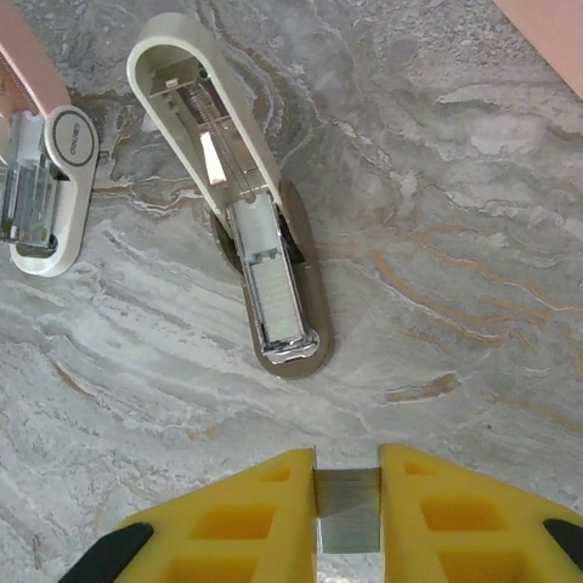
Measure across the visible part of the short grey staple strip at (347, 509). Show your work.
Real size ≈ 1.8 cm
Opposite edges: (347, 469), (347, 553)
Size in the image = 553 - 469 = 84 px
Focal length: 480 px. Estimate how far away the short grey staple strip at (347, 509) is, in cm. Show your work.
Distance = focal length × real size / size in the image = 480 × 1.8 / 84 = 10.3 cm
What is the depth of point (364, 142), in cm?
17.4
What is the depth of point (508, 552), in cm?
5.8
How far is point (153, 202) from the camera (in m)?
0.189
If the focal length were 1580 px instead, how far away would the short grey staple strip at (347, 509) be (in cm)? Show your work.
Distance = focal length × real size / size in the image = 1580 × 1.8 / 84 = 33.9 cm
